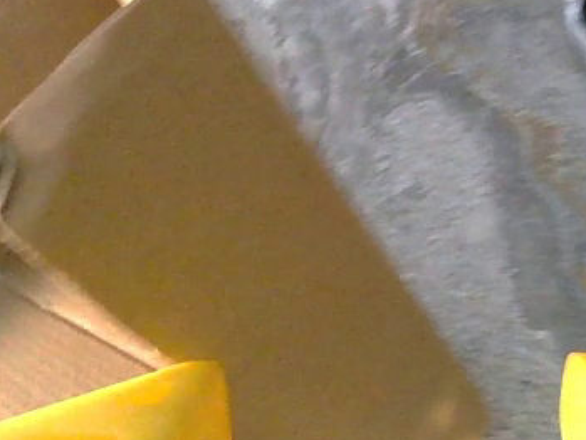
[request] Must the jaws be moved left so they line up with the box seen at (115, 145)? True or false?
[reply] True.
